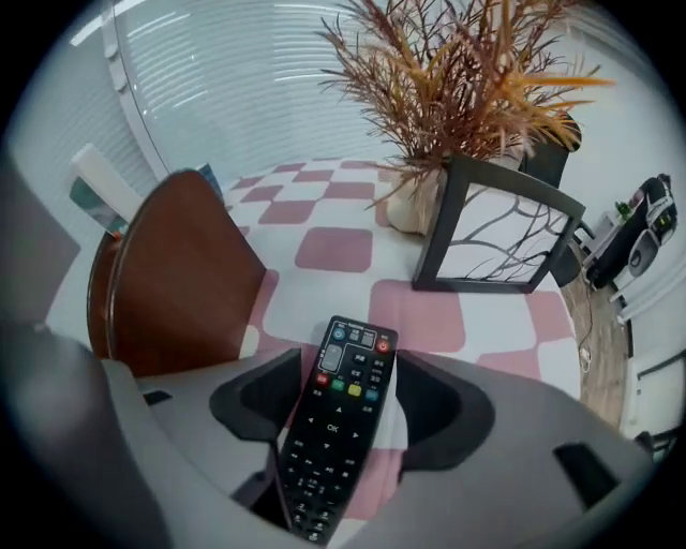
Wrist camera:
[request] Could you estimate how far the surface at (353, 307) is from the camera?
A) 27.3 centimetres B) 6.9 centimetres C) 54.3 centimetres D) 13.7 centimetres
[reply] D)
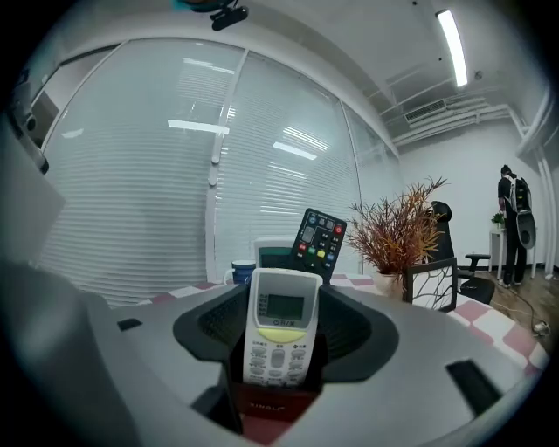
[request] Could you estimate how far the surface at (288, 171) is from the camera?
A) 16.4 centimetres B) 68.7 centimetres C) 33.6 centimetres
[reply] B)
